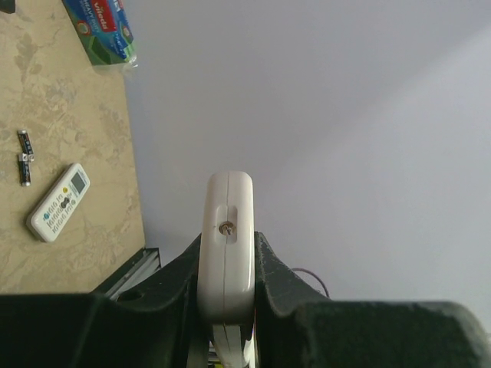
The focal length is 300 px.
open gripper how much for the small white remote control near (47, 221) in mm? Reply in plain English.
Measured across, the small white remote control near (47, 221) comes to 46 millimetres.
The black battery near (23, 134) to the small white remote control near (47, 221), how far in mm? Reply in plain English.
A straight line from the black battery near (23, 134) to the small white remote control near (47, 221) would be 120 millimetres long.
